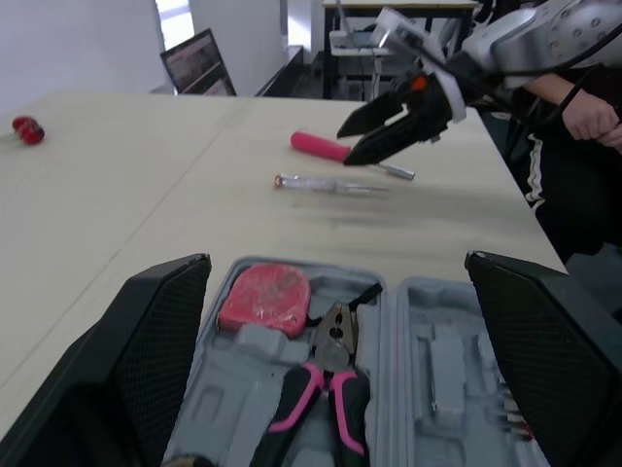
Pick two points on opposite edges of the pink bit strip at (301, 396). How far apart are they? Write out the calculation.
True span ~ 4.2 cm
Edge pixels: (283, 430), (317, 369)
Span in the image = sqrt((317 - 283)**2 + (430 - 369)**2) = 70 px
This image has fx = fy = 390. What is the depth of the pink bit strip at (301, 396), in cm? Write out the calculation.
Depth = focal length * true span / span in the image = 390 * 4.2 / 70 = 23.4 cm
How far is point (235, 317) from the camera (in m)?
0.275
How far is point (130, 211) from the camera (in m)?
0.419
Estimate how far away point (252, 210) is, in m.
0.416
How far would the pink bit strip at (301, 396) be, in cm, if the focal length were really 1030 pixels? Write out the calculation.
Depth = focal length * true span / span in the image = 1030 * 4.2 / 70 = 61.8 cm
